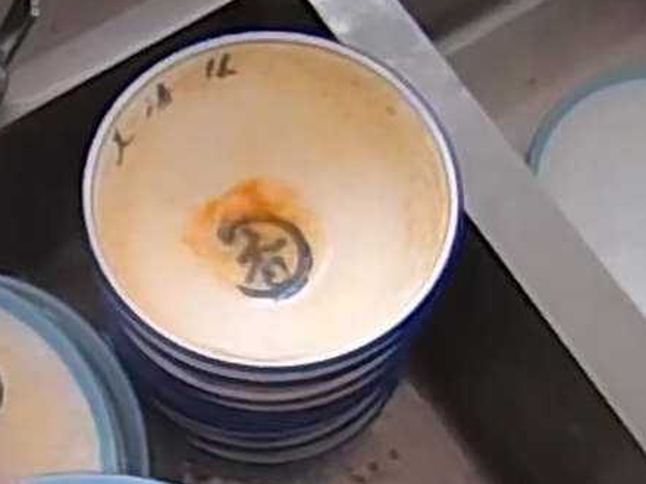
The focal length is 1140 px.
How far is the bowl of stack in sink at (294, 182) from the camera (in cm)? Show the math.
Endpoints: (83, 201), (460, 201)
Actual size: about 22.0 cm
Apparent size = 460 - 83 = 377 px
Distance = focal length * actual size / apparent size = 1140 * 22.0 / 377 = 66.5 cm
